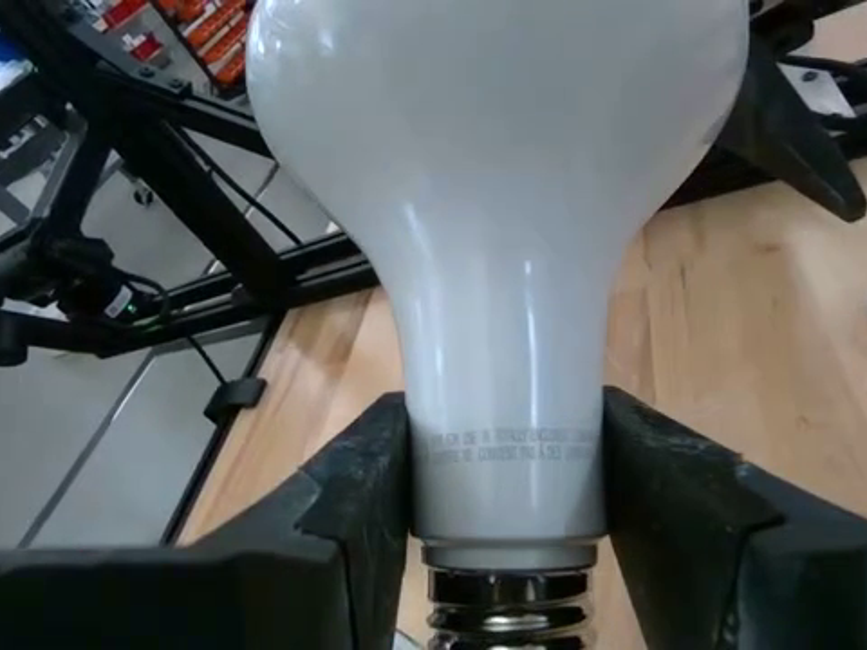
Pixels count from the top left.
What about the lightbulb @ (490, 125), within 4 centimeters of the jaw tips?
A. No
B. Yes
A
